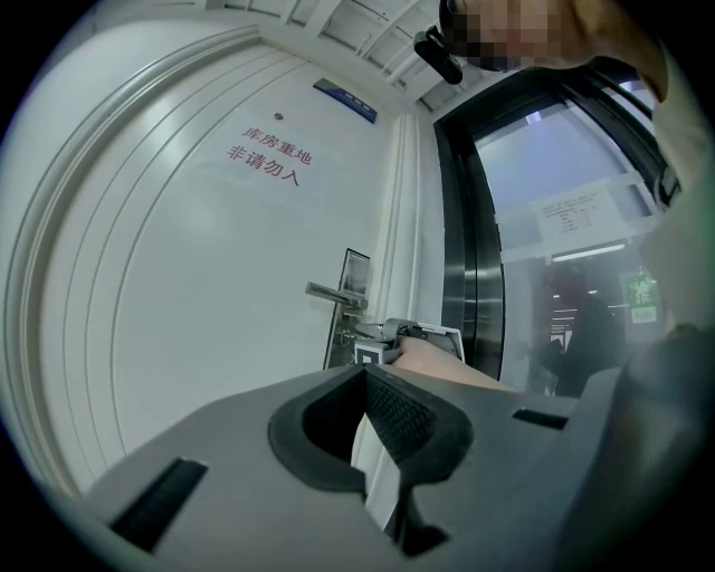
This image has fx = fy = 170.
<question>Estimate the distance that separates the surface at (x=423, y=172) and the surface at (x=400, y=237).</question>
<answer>423 millimetres.</answer>
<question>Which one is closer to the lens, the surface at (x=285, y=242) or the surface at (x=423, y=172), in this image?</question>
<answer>The surface at (x=285, y=242).</answer>
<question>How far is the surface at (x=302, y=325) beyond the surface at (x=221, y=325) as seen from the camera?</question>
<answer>80 millimetres.</answer>
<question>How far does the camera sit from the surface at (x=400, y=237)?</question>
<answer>462 millimetres.</answer>
